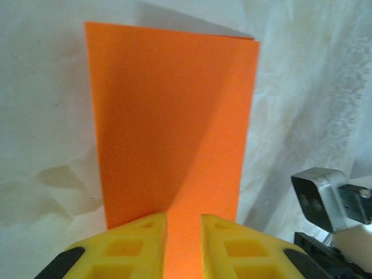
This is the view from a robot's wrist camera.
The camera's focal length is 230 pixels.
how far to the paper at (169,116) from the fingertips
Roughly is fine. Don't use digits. Two inches
